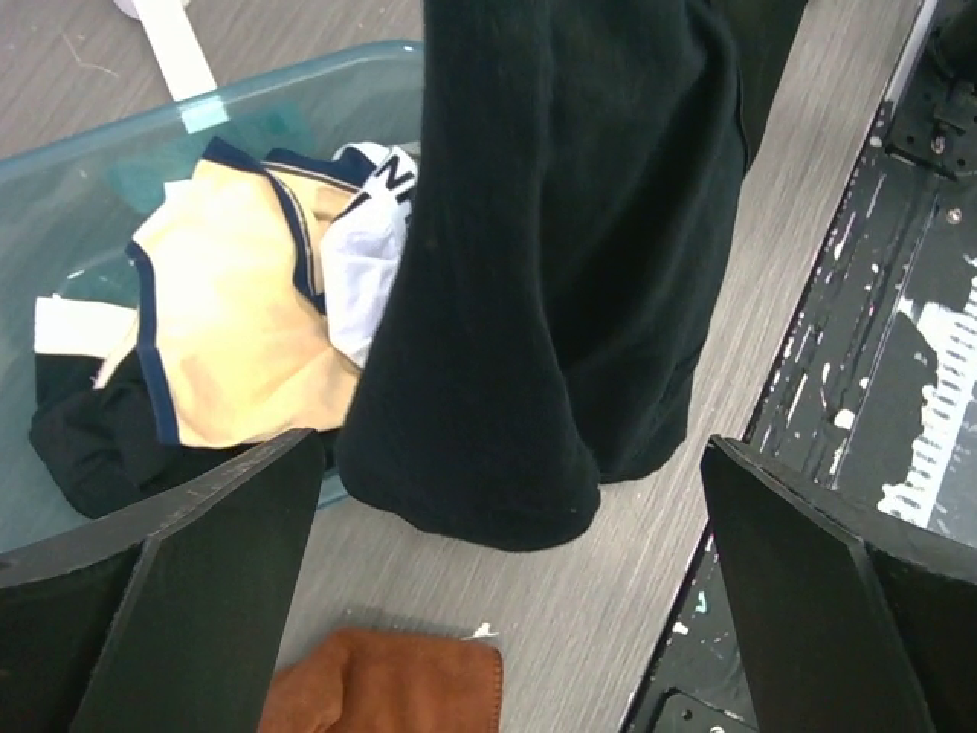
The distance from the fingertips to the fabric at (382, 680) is 28.3 cm.
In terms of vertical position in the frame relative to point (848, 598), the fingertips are further up.
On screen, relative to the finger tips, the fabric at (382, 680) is lower.
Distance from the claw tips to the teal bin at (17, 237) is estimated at 40.3 cm.
